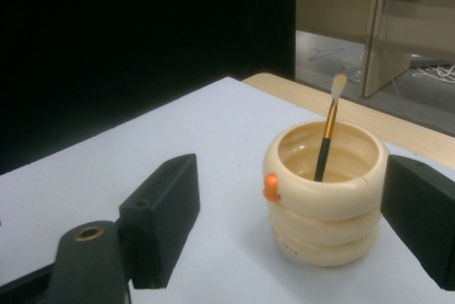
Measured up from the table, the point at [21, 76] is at 7.0 centimeters.
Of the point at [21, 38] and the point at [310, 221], the point at [21, 38] is higher.
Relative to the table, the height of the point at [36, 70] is 7.2 centimeters.
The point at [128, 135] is 0.0 centimeters above the table.
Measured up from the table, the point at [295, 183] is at 9.9 centimeters.
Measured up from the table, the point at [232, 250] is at 0.0 centimeters.
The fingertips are 16.4 centimeters off the table.
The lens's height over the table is 24.0 centimeters.
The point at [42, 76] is 5.8 centimeters above the table.
